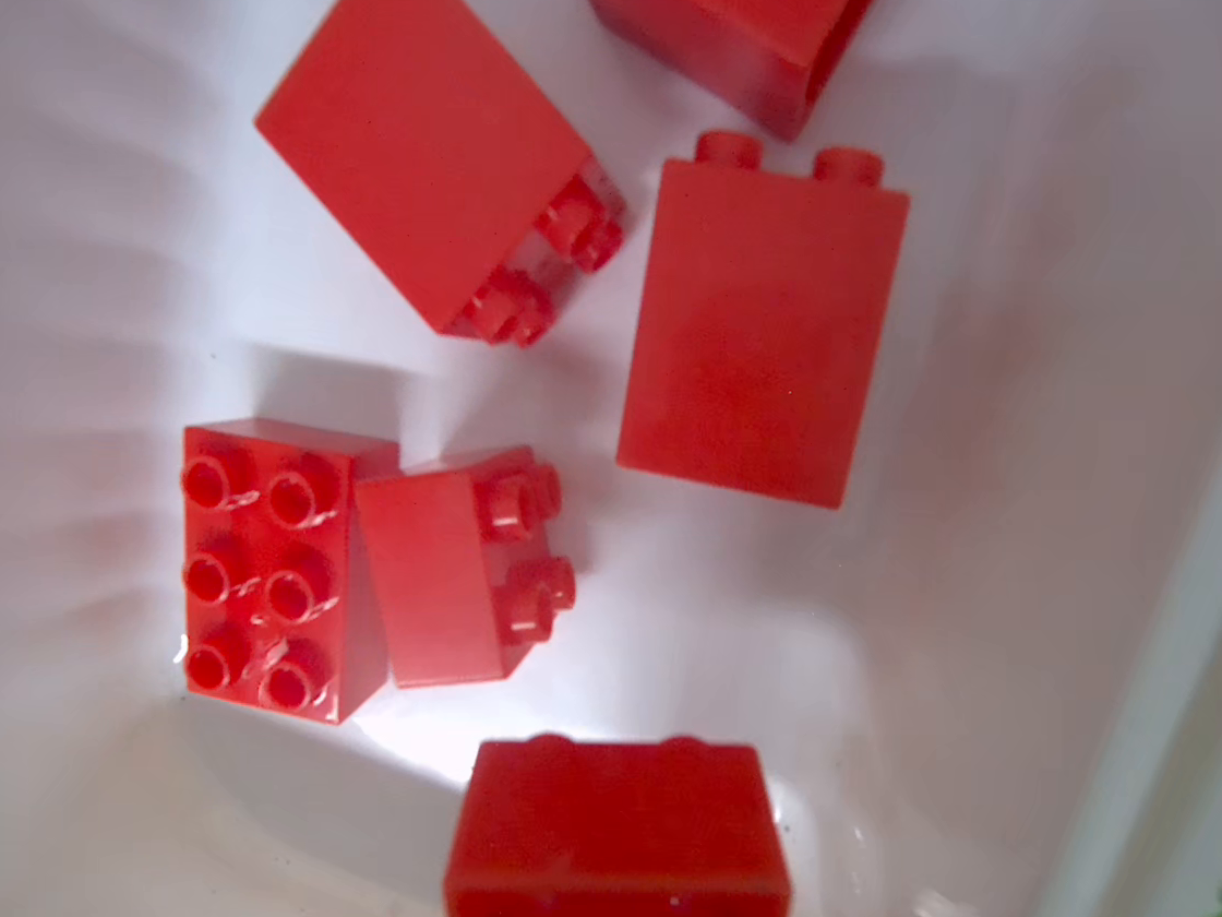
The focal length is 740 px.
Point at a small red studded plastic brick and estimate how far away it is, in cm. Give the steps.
Position in the image: (415, 126)
Edge pixels: (349, 232), (528, 76)
Size in the image = sqrt((528 - 349)**2 + (232 - 76)**2) = 237 px
Physical size ~ 3.2 cm
Depth = focal length * physical size / size in the image = 740 * 3.2 / 237 = 10.0 cm
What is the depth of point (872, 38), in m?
0.116
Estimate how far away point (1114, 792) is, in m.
0.070
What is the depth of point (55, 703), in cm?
13.6
